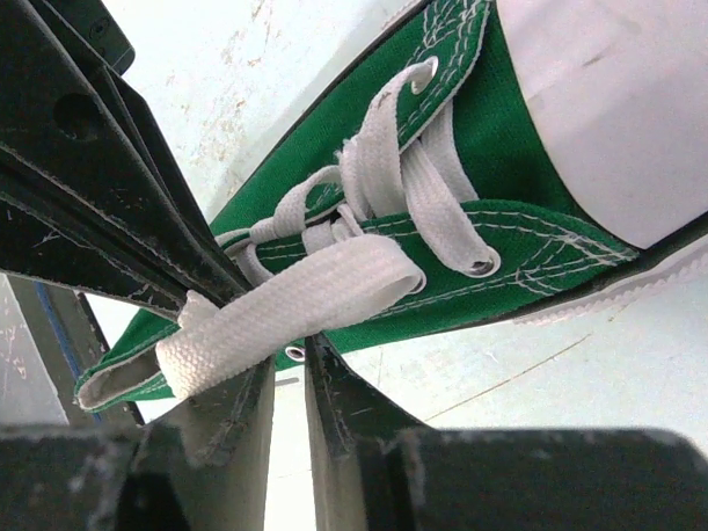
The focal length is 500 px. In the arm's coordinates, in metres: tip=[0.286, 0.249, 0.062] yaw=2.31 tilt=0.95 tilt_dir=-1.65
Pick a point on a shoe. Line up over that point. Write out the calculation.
Shoe: pixel (538, 159)
Spot straight below the gripper: (387, 299)
Offset right in the image ≈ 0.062 m
Offset up in the image ≈ 0.052 m
Image right, in the arm's axes = (cos(yaw), sin(yaw)) = (cos(2.31), sin(2.31)) = (-0.674, 0.739)
Image up, in the arm's axes = (-sin(yaw), cos(yaw)) = (-0.739, -0.674)
Move = offset right × image right + offset up × image up = 0.062 × (-0.674, 0.739) + 0.052 × (-0.739, -0.674) = (-0.080, 0.011) m
New position = tip + move = (0.286, 0.249) + (-0.080, 0.011) = (0.206, 0.260) m
Length of the move = √((-0.080)² + 0.011²) = 0.081 m
Lined up before the move (within 0.02 m)? 0.081 ≥ 0.02, so no
